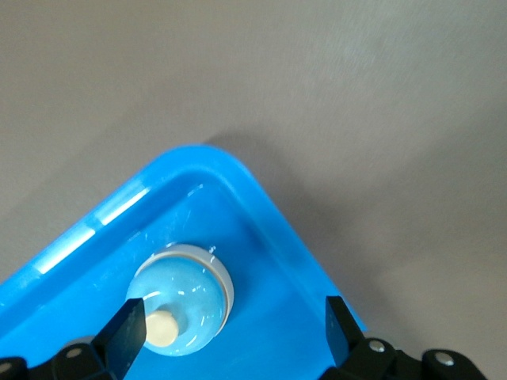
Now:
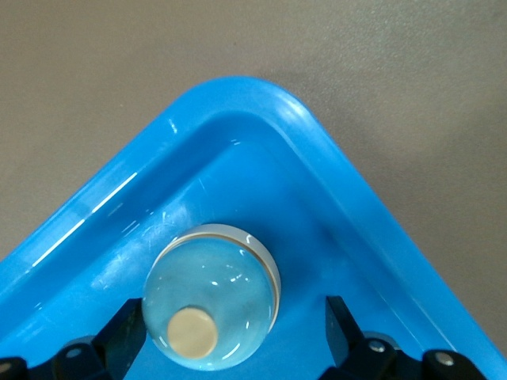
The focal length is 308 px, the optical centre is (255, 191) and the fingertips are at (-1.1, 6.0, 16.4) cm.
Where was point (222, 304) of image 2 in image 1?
[184, 308]
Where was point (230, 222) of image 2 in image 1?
[196, 242]
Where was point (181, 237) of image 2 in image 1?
[159, 254]
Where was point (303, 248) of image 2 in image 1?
[249, 264]
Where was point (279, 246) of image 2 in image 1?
[232, 262]
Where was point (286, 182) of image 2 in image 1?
[237, 214]
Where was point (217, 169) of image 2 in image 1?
[187, 203]
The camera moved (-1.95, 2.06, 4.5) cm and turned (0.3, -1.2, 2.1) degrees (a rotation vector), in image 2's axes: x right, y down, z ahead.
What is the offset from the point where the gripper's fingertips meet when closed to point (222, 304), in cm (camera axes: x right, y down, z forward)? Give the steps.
In image 1: (184, 308)
Lens distortion: small
Corrected for the turn = (184, 308) rotated by (-0.3, 1.2, -2.1) degrees = (195, 312)
Shift in x = 195 − 222 = -27 px
Pixels from centre = 195 − 255 = -60 px
Depth = (focal length × move right − pixels from centre × move ahead) / shift = (308 × (-1.95) − (-60) × 4.5) / (-27) = (-600.6 − (-270)) / (-27) = -330.6 / (-27) = 12.2 cm
Right of the camera = (x − centre x) × depth / focal length = (222 − 255) × 12.2 / 308 = -1.3 cm
Down from the camera = (y − centre y) × depth / focal length = (304 − 191) × 12.2 / 308 = 4.5 cm
Offset = (right, down, depth) − fingertips = (-1.3, 4.5, 12.2) − (-1.1, 6.0, 16.4) = (-0.2, -1.5, -4.2) cm
If I closed now, would that point be between the fingertips? no
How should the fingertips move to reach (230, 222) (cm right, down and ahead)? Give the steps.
In image 1: (196, 242)
Lens distortion: small
Corrected for the turn = (196, 242) rotated by (-0.3, 1.2, -2.1) degrees = (205, 245)
Shift in x = 205 − 230 = -25 px
Pixels from centre = 205 − 255 = -50 px
Depth = (focal length × move right − pixels from centre × move ahead) / shift = (308 × (-1.95) − (-50) × 4.5) / (-25) = (-600.6 − (-225)) / (-25) = -375.6 / (-25) = 15.0 cm
Right of the camera = (x − centre x) × depth / focal length = (230 − 255) × 15.0 / 308 = -1.2 cm
Down from the camera = (y − centre y) × depth / focal length = (222 − 191) × 15.0 / 308 = 1.5 cm
Offset = (right, down, depth) − fingertips = (-1.2, 1.5, 15.0) − (-1.1, 6.0, 16.4) = (-0.1, -4.5, -1.4) cm
If I closed now, would that point be between the fingertips? no
